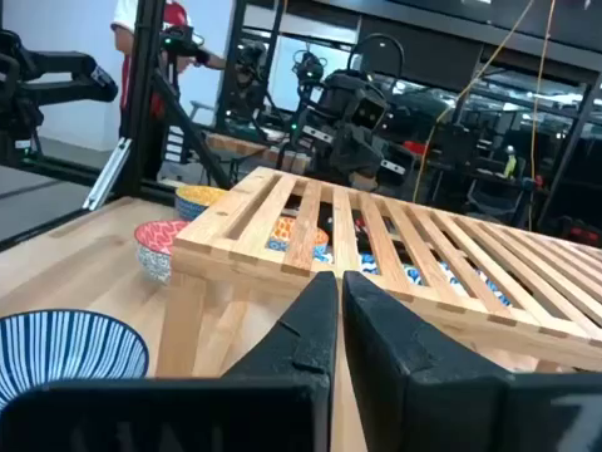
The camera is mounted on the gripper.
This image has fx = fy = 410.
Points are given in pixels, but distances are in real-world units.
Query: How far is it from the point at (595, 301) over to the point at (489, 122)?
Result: 534 cm.
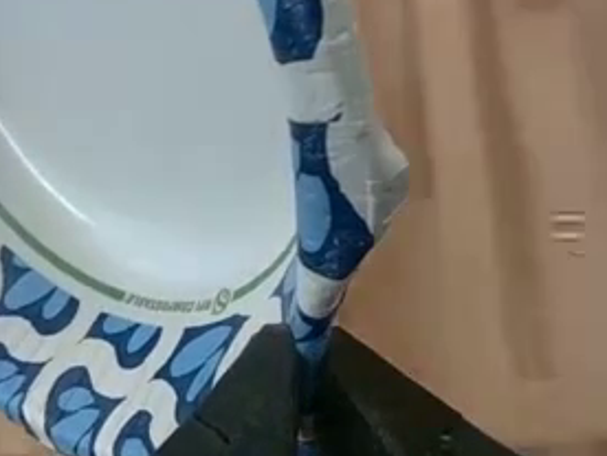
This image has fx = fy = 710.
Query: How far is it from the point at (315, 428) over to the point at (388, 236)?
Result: 13 cm.
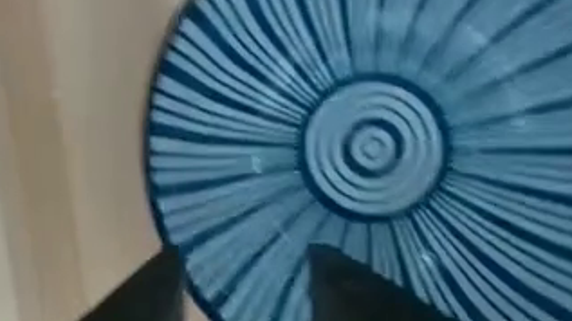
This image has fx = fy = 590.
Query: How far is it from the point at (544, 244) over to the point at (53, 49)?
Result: 16 cm.
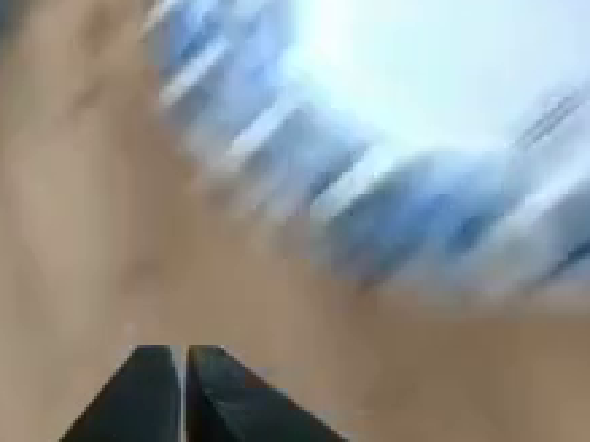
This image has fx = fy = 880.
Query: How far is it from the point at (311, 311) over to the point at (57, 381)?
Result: 13 cm.
